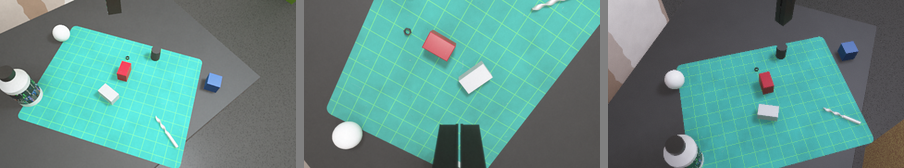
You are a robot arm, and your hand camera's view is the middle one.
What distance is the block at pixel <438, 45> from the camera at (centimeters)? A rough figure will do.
28 centimeters

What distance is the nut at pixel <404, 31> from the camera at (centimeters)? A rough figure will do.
31 centimeters

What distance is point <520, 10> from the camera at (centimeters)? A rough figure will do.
30 centimeters

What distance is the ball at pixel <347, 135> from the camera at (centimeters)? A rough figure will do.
33 centimeters

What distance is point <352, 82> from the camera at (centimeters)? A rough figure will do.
34 centimeters

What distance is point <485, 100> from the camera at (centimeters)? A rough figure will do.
34 centimeters

